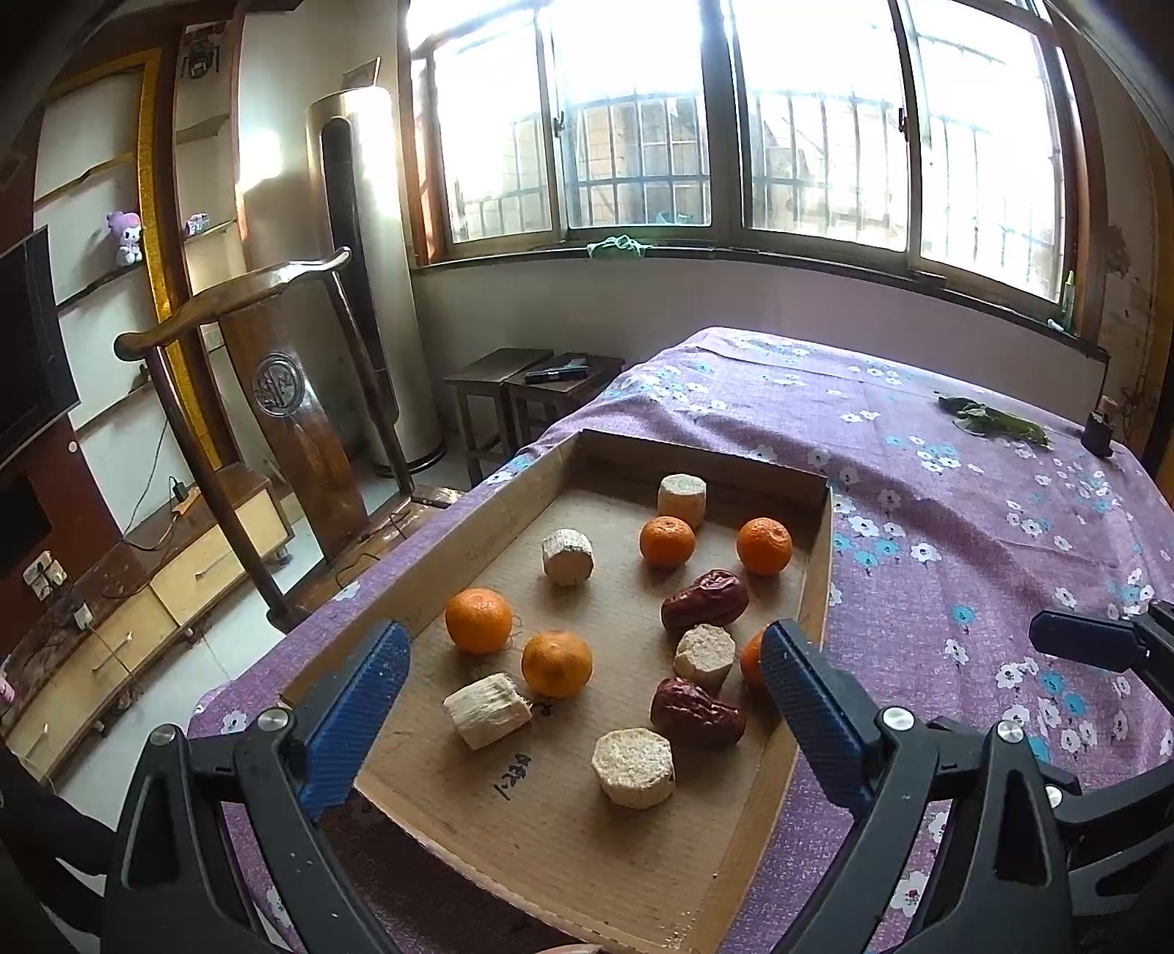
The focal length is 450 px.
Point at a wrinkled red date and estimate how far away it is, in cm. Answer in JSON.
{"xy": [715, 597], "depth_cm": 22.4}
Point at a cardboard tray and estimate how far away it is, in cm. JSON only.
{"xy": [625, 879], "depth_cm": 13.1}
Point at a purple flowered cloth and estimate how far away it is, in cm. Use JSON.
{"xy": [960, 534], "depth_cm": 26.5}
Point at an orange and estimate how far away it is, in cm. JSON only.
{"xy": [556, 660], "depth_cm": 19.3}
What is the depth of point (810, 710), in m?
0.078
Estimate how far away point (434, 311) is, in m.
1.841
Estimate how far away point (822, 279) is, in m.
1.085
